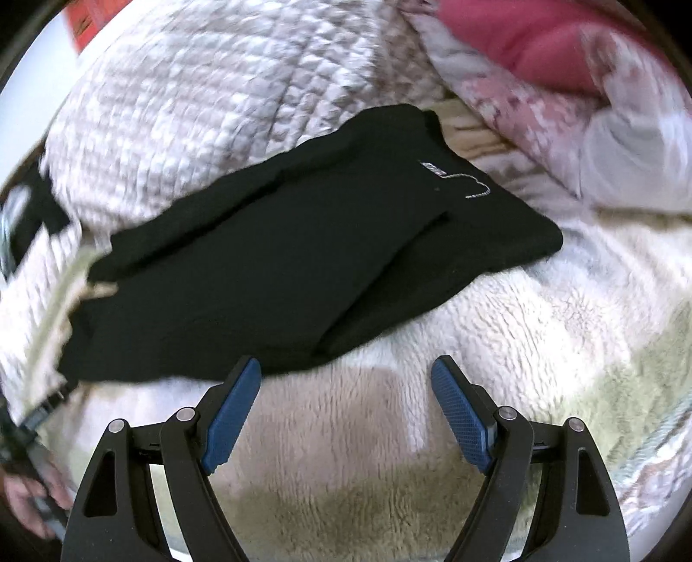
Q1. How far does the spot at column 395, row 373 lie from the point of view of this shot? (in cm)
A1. The camera is 12.1 centimetres from the spot at column 395, row 373.

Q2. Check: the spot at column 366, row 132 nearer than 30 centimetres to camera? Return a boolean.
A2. True

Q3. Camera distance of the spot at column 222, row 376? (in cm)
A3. The spot at column 222, row 376 sits about 13.8 centimetres away.

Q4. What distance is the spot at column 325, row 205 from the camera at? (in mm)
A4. The spot at column 325, row 205 sits about 199 millimetres away.

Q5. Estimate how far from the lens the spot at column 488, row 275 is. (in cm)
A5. Somewhere near 11.8 centimetres.

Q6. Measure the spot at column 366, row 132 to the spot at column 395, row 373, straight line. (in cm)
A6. About 22.6 centimetres, straight-line.

